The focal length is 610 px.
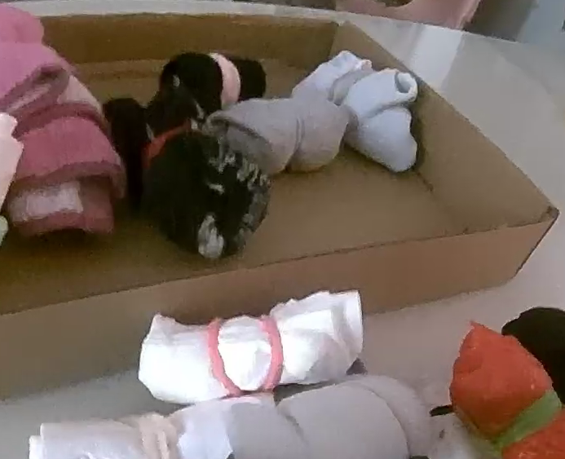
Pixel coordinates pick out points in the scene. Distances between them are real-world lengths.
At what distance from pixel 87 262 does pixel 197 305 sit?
64 mm

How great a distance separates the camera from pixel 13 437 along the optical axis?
0.184 m

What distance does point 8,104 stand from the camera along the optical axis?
22.5 cm

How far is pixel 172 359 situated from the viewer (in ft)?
0.598

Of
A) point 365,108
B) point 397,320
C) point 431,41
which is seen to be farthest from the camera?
point 431,41

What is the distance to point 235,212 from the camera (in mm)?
246

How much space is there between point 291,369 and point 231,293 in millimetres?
42

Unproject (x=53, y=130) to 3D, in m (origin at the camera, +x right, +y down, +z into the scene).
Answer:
(-0.092, -0.042, 0.232)

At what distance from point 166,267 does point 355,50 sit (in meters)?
0.232

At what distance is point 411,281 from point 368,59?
194 millimetres

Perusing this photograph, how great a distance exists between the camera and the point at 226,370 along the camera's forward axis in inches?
7.08

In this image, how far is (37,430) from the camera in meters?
0.189

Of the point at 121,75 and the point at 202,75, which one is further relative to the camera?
the point at 121,75

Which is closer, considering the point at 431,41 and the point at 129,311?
the point at 129,311

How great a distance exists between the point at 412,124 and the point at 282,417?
26.1 centimetres

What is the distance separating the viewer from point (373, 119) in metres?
0.342

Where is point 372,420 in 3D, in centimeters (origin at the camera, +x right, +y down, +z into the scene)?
(2.2, 4.7, 14.4)

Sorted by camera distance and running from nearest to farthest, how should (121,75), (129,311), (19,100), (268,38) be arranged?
(129,311)
(19,100)
(121,75)
(268,38)

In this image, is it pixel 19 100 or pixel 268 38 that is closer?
pixel 19 100

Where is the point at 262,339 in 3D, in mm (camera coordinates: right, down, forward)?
(-6, 33, 181)

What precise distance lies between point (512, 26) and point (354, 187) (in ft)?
4.254

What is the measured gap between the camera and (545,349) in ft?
0.658

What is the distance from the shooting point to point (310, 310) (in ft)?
0.619
